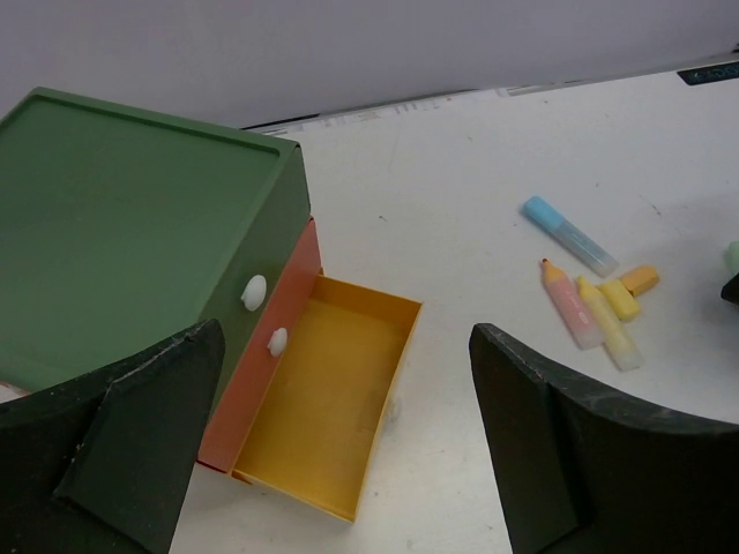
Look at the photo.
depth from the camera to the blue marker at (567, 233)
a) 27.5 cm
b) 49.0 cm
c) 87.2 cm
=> b) 49.0 cm
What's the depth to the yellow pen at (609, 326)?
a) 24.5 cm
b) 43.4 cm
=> b) 43.4 cm
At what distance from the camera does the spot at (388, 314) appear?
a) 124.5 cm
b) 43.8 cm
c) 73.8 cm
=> b) 43.8 cm
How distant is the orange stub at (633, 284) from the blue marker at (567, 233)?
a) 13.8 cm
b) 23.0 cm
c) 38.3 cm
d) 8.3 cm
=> d) 8.3 cm
